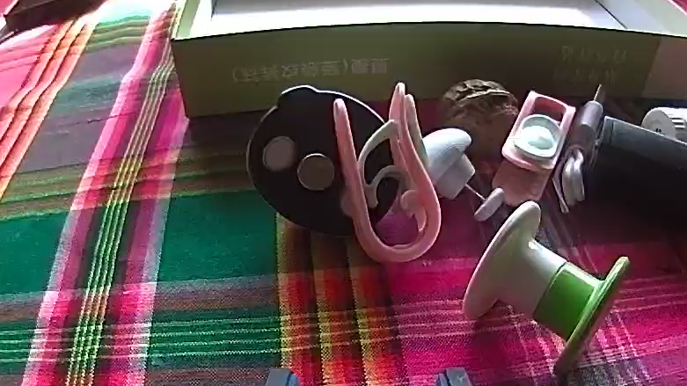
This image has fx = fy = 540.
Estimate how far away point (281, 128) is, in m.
0.157
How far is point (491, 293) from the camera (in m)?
0.128
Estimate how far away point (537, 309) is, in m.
0.126
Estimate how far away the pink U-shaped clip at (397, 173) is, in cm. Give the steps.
Real span ~ 2.2 cm
Edge pixels: (346, 186), (425, 166)
Apparent span = sqrt((425 - 346)**2 + (186 - 166)**2) = 81 px
Depth = focal length * real span / apparent span = 540 * 2.2 / 81 = 14.7 cm
